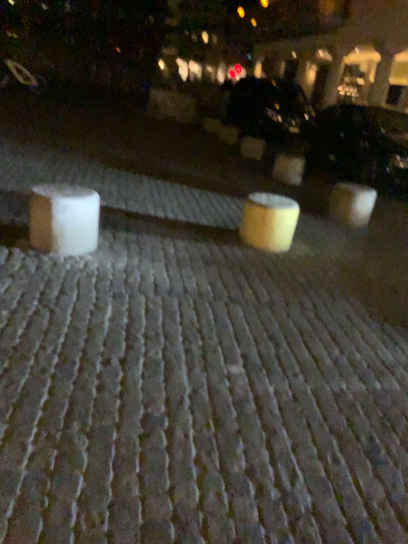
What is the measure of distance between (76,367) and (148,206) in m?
2.92

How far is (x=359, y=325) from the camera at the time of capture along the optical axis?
3.11 metres

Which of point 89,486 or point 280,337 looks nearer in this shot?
point 89,486

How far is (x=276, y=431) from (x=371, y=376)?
820 millimetres

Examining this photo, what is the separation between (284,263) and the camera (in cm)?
402

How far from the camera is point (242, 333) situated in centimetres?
274

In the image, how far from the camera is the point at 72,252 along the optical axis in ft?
11.2

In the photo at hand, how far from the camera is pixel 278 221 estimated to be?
13.4 ft

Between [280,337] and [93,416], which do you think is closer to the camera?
[93,416]

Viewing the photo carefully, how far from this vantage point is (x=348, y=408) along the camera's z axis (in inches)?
86.3

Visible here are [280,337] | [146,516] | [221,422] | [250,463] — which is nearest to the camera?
[146,516]

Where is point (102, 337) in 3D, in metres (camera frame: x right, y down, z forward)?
(-0.54, 0.38, 2.45)

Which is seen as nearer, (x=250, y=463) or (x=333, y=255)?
(x=250, y=463)

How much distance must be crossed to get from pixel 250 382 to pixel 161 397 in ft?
1.56

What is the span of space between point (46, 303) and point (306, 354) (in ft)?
5.06

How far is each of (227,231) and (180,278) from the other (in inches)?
51.9

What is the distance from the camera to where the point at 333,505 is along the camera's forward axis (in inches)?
64.5

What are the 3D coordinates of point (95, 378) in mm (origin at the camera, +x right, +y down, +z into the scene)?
(-498, 519, 2115)

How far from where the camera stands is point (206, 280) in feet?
11.3

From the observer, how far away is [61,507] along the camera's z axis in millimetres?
1470

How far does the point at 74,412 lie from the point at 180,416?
0.44 metres

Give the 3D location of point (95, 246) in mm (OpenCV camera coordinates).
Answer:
(-851, -155, 3613)

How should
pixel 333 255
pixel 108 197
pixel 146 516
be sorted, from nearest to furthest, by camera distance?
1. pixel 146 516
2. pixel 333 255
3. pixel 108 197
